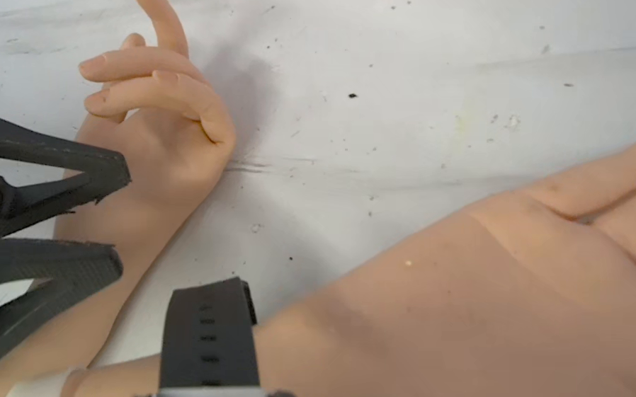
The camera is separated from the spot at (263, 71) by 10.0 inches.
Straight-line distance, the spot at (263, 71) to the spot at (91, 265): 5.7 inches.
Measured point to point, the spot at (597, 57) and the spot at (200, 50) are 7.5 inches apart.
The direct distance between the spot at (454, 189) and the spot at (563, 21) works out to 3.1 inches.
From the camera's viewpoint, the farther of the spot at (563, 21) and the spot at (91, 265) is the spot at (563, 21).
The estimated depth of the spot at (597, 57) from the camera is 8.1 inches.
From the lens, the spot at (349, 73) is about 9.4 inches away.
Of the spot at (454, 189) and the spot at (200, 50), the camera is closer to the spot at (454, 189).
